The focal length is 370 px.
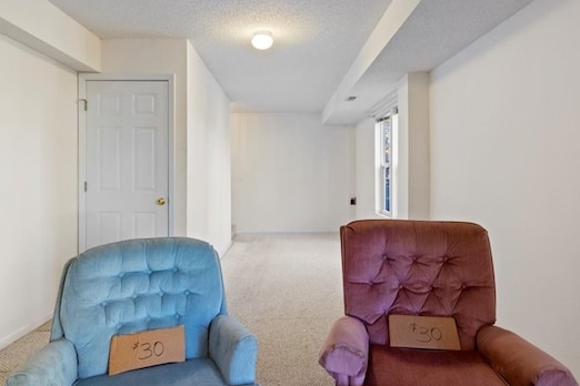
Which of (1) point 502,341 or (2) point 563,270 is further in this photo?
(2) point 563,270

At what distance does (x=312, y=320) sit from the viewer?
3041mm

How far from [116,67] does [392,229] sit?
3.03 metres

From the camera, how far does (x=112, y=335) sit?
1486mm

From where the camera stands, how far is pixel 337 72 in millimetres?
4671

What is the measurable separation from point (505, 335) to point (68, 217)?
11.2ft

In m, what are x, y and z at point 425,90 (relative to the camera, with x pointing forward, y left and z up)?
(3.80, -1.40, 1.07)

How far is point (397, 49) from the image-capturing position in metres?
3.05

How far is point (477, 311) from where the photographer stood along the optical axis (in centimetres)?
164

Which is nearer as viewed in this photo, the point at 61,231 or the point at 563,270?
the point at 563,270

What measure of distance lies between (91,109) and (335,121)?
4.61 m

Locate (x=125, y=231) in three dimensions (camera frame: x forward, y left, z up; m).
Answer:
(3.50, 1.56, -0.36)

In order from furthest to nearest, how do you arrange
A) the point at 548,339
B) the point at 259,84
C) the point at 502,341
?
the point at 259,84 → the point at 548,339 → the point at 502,341

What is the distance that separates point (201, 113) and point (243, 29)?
1.21 meters

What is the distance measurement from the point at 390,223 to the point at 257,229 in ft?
19.5

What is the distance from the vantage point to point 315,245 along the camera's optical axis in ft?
20.7

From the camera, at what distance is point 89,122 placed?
3446 mm

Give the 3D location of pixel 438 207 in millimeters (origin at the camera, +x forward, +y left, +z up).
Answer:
(3614, -1456, -146)

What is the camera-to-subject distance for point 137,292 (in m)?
1.59

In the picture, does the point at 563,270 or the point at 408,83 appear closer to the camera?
the point at 563,270

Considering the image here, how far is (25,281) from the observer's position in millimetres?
2802

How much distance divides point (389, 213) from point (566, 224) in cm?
374

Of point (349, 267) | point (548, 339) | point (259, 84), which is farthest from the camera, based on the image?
point (259, 84)
